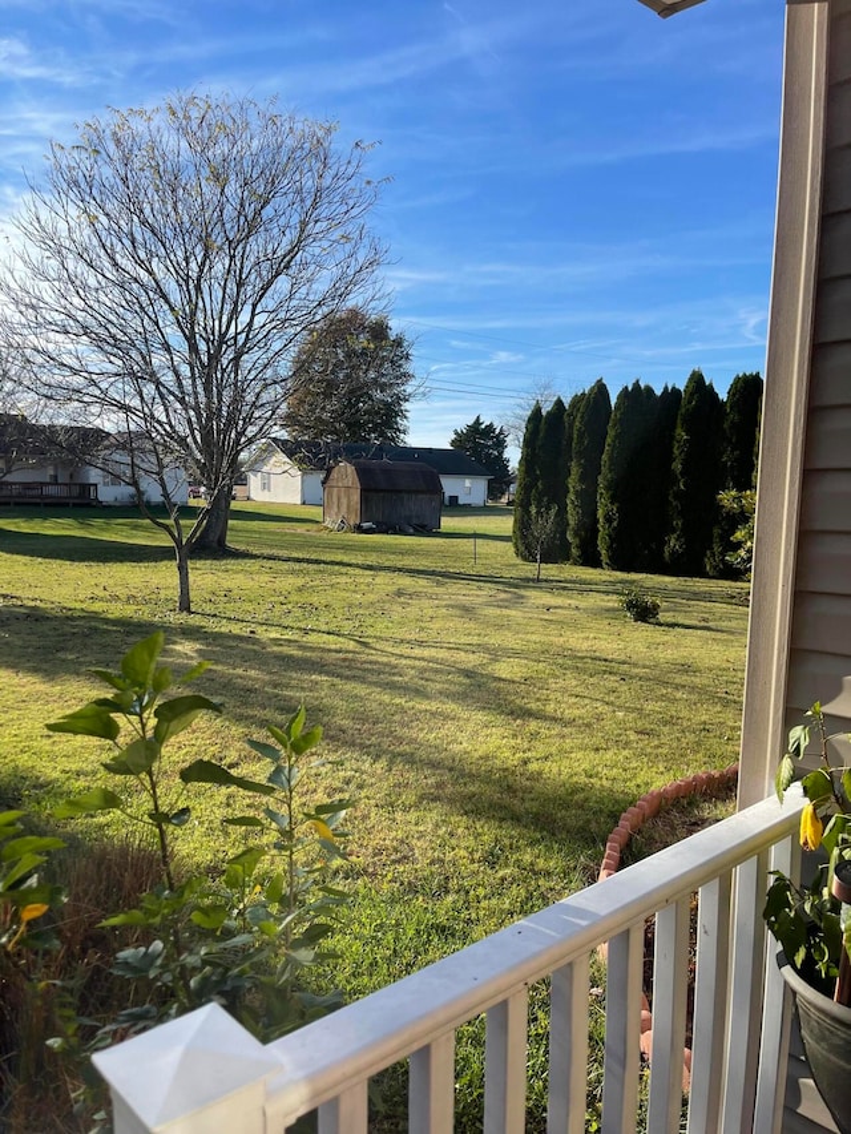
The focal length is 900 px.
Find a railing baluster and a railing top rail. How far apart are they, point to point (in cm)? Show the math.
Railing baluster: pixel (709, 1005), depth ≈ 140.7 cm
Railing top rail: pixel (507, 963), depth ≈ 108.0 cm
Offset in the image plane ≈ 40.4 cm
Depth offset = 140.7 - 108.0 = 32.7 cm
Total distance = sqrt(offset in the image plane^2 + depth offset^2) = sqrt(40.4^2 + 32.7^2) = 52.0 cm
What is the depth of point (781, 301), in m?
1.70
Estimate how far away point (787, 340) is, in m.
1.69
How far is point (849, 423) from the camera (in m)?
1.64
